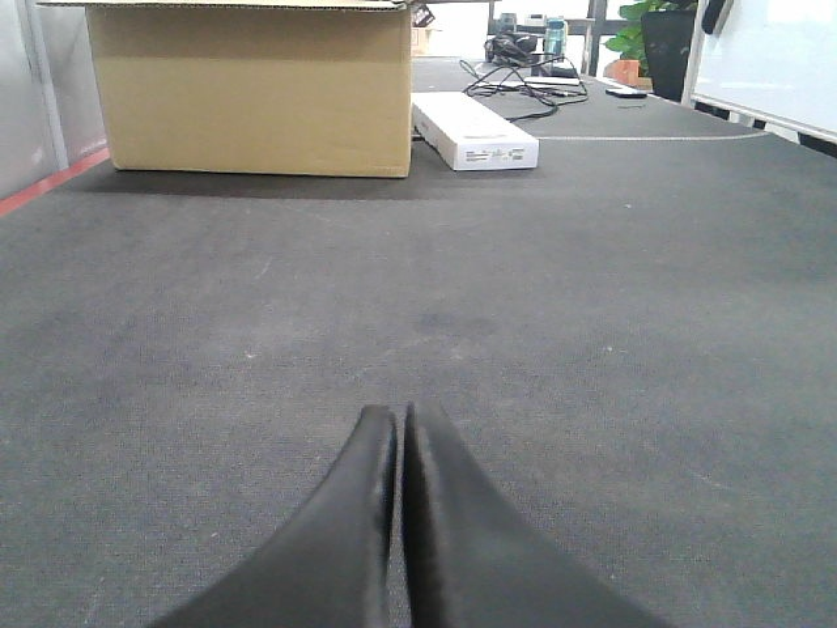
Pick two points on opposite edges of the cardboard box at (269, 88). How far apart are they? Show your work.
Real size ≈ 45.1 cm
Edges: (98, 88), (411, 88)
Apparent size = 411 - 98 = 313 px
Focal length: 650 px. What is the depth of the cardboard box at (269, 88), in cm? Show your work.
Depth = focal length · real size / apparent size = 650 · 45.1 / 313 = 93.7 cm
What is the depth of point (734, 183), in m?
0.985
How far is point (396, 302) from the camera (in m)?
0.581
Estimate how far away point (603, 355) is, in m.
0.501
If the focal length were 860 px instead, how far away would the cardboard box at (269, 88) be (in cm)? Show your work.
Depth = focal length · real size / apparent size = 860 · 45.1 / 313 = 123.9 cm
